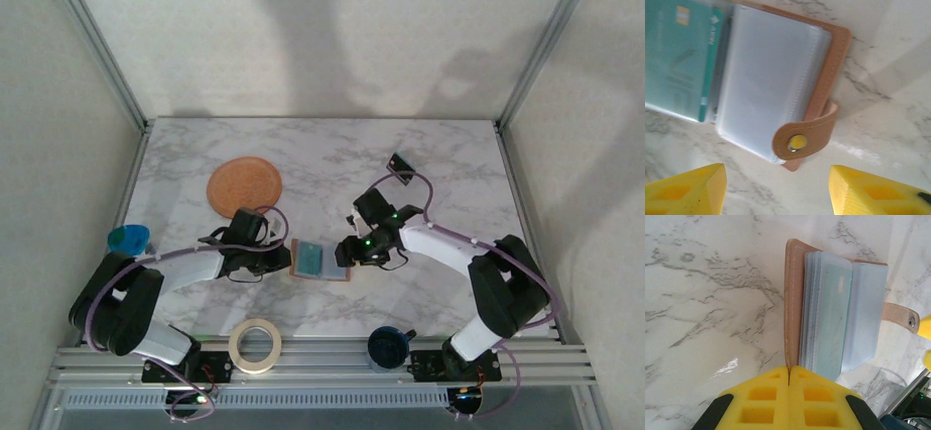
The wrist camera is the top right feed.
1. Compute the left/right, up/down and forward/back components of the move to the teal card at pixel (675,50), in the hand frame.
left 7.3 cm, then up 4.8 cm, then forward 6.6 cm
